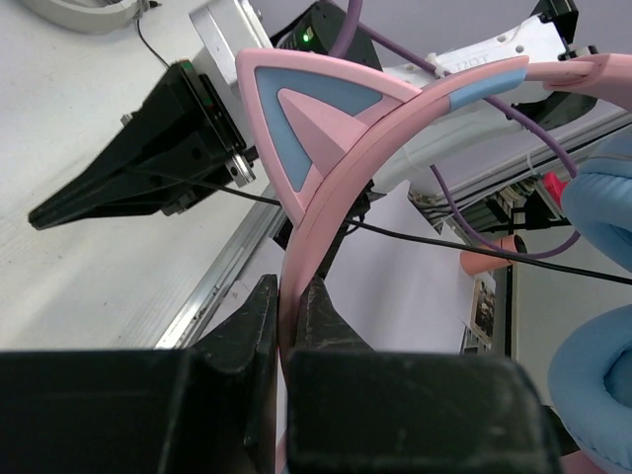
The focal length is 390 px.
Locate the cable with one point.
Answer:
(445, 244)

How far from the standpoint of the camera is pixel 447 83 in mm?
107

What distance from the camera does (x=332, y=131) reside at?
0.111 m

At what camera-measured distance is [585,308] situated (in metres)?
2.101

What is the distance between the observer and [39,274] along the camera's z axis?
38.0cm

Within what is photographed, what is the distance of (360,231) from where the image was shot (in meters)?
0.734

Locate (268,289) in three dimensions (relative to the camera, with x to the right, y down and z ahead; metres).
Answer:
(-0.013, 0.016, 0.123)

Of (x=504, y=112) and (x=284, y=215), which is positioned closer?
(x=504, y=112)

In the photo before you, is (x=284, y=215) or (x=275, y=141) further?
(x=284, y=215)

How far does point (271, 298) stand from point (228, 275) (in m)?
0.416

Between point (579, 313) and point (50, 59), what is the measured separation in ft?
8.216

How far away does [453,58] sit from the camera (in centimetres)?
34.3

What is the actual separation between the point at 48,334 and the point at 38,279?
0.055 metres

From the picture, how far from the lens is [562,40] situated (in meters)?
0.342

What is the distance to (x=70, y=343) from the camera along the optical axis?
37.8cm

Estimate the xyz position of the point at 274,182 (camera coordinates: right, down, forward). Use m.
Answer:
(-0.010, -0.018, 0.117)

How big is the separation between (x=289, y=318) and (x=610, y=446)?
5.10 inches

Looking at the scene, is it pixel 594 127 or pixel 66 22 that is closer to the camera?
pixel 66 22
